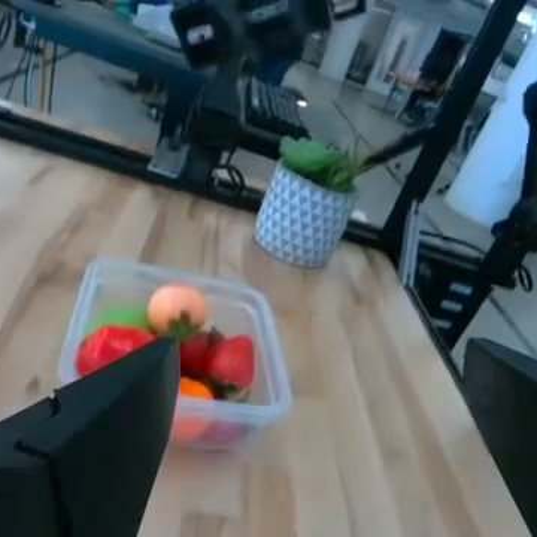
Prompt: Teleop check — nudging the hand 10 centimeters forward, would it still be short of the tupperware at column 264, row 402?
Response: yep

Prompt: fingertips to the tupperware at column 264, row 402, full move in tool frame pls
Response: 0.023 meters to the left, 0.166 meters down, 0.223 meters forward

